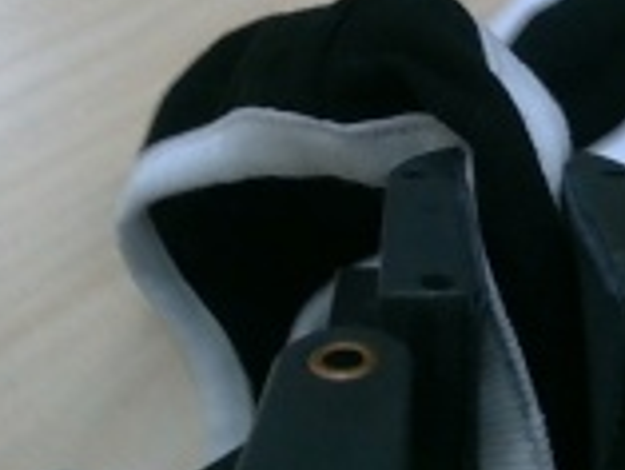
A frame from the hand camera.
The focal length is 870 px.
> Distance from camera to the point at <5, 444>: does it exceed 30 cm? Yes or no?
no
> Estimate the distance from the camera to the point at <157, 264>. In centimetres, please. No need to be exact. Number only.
19
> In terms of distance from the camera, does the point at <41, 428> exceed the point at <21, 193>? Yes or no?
no
